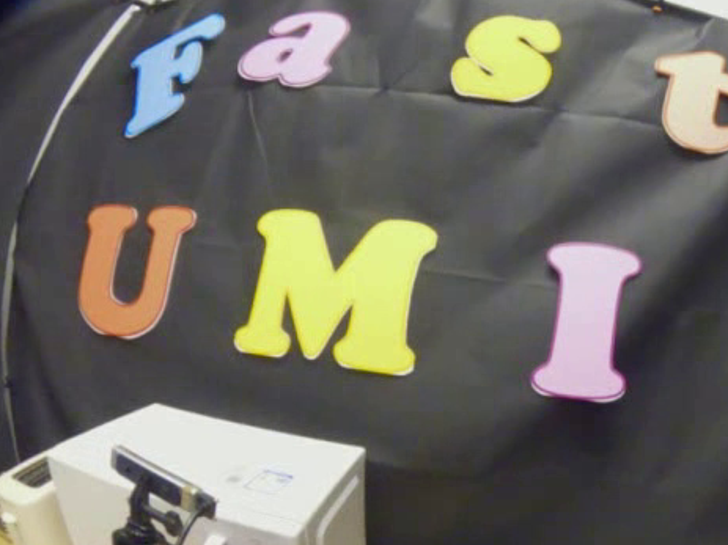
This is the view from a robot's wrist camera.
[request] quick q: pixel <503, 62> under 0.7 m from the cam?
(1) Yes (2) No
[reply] (2)
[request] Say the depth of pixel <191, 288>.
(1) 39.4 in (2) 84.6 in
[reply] (1)
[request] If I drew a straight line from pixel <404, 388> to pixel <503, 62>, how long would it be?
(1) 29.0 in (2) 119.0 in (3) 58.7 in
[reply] (1)
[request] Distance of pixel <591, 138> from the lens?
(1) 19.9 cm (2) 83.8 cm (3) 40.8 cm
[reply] (2)
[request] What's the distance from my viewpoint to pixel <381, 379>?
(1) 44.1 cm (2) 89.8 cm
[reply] (2)
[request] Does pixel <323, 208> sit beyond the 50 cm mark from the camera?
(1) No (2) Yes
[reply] (2)
